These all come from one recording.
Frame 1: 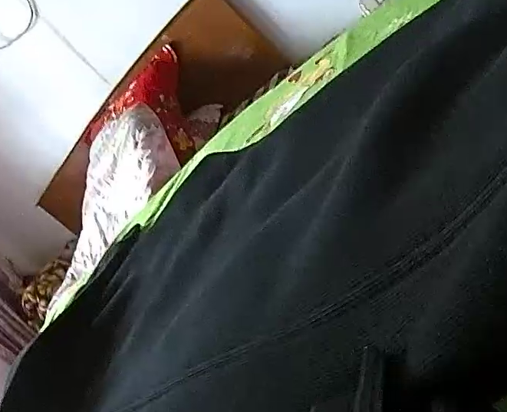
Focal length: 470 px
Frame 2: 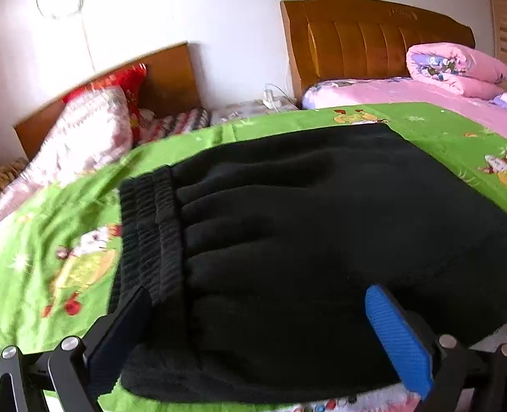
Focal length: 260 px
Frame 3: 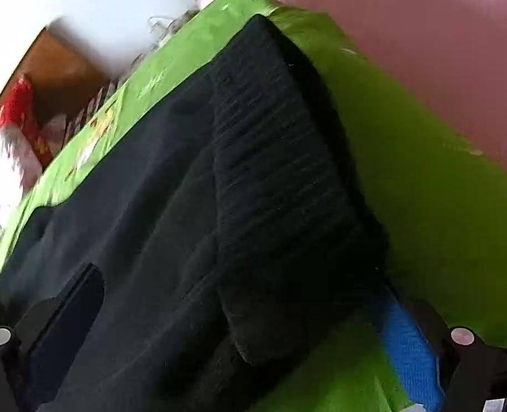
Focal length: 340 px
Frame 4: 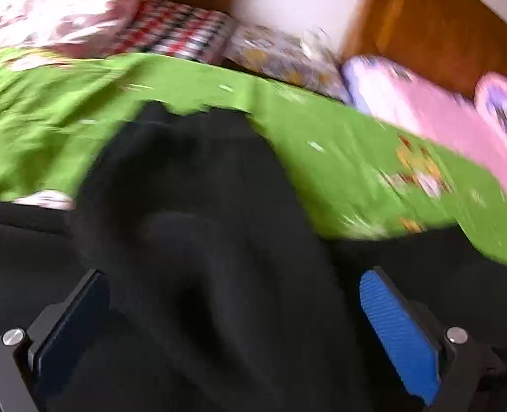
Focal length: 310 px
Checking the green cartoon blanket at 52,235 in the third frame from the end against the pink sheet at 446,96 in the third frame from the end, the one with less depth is the green cartoon blanket.
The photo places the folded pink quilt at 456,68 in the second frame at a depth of 94 centimetres.
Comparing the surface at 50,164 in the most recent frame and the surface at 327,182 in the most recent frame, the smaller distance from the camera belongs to the surface at 50,164 in the most recent frame.
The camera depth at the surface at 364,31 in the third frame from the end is 127 centimetres.
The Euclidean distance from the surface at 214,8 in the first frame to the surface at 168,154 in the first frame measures 59 centimetres.
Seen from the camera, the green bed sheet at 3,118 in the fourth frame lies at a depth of 24 centimetres.
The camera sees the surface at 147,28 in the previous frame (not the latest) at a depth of 146 centimetres.
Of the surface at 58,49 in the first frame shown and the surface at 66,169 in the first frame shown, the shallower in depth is the surface at 58,49 in the first frame shown.
